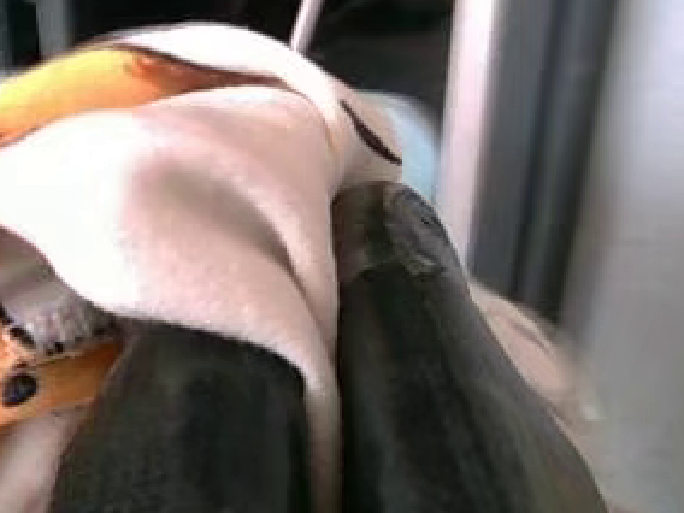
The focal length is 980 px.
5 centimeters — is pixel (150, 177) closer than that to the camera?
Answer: no
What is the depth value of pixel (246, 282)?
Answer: 6.7 centimeters
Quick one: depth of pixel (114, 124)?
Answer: 7.5 centimeters
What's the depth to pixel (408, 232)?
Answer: 7.4 centimeters
